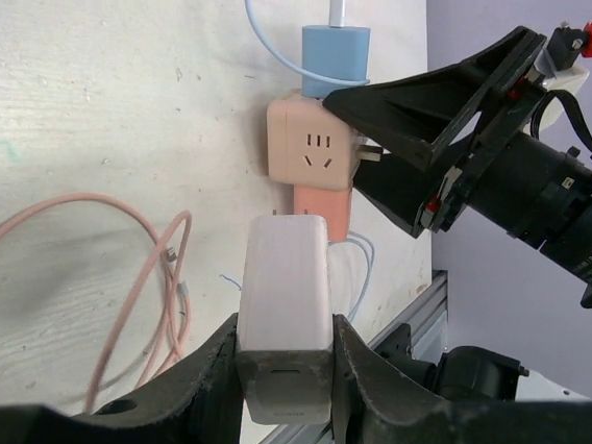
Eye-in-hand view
Side to side, the width of the white adapter @ (284, 362) is about 28 millimetres.
The length of the white adapter @ (284, 362) is about 70 millimetres.
The white adapter @ (284, 362) lies at roughly 115 millimetres from the camera.
